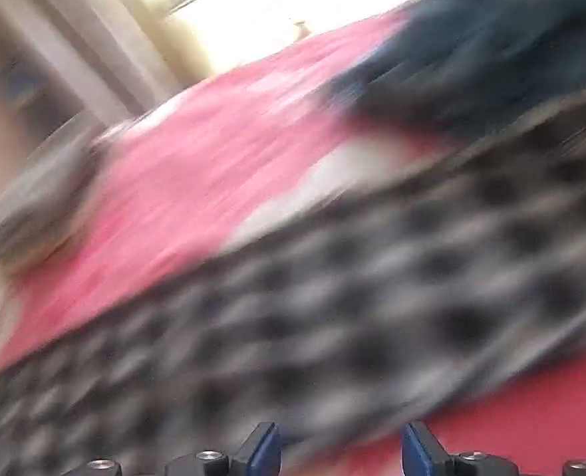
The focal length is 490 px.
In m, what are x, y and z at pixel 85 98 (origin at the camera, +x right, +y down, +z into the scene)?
(-0.685, -0.475, 1.483)

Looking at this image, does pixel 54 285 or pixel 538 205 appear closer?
pixel 538 205

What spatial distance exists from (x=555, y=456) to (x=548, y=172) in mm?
218

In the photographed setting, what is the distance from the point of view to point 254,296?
0.408m

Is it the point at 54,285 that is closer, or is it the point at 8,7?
the point at 54,285

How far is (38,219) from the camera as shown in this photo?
24.58 inches

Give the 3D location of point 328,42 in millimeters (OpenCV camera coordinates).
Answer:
(47, -301, 711)

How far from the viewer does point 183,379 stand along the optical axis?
0.380 metres

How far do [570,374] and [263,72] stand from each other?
0.638 m

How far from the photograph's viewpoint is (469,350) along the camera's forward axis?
0.278 meters

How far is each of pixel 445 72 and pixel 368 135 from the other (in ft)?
0.398

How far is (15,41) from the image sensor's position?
1.368 meters

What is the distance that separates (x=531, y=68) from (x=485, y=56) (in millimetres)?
39

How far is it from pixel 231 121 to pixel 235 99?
67 mm

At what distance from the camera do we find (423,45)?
40.2cm

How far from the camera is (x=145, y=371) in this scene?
1.346ft

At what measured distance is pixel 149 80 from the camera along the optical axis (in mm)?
1638

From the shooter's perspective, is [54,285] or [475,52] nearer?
[475,52]

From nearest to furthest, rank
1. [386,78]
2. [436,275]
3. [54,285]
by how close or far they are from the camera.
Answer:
[436,275], [386,78], [54,285]

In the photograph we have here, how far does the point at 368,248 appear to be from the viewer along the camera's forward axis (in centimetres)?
38.5

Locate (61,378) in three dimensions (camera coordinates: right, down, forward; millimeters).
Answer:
(-254, 142, 476)

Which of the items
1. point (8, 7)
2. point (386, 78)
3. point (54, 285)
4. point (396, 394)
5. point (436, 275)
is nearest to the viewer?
point (396, 394)

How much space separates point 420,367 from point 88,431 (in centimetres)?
30.7
